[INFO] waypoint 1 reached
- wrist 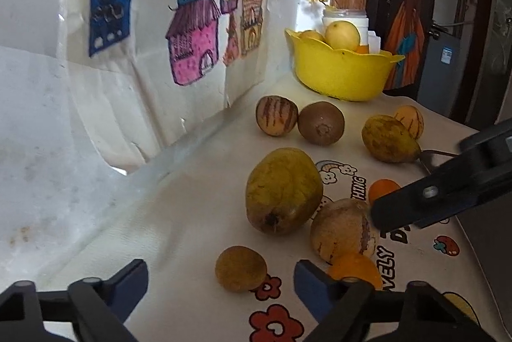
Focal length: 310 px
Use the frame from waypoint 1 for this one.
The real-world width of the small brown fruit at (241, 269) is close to 30 millimetres.
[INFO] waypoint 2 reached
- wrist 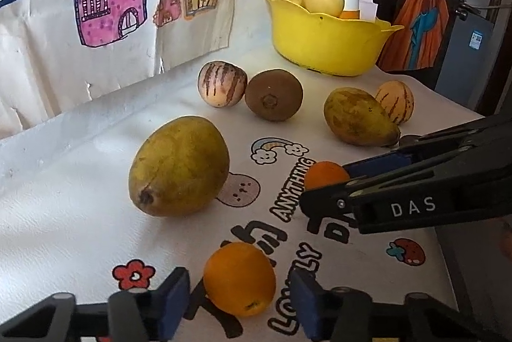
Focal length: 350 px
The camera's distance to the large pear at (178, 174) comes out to 179 millimetres.
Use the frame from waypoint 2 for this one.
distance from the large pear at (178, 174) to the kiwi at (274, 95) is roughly 165 millimetres
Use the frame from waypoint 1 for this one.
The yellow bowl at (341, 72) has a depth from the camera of 448 millimetres.
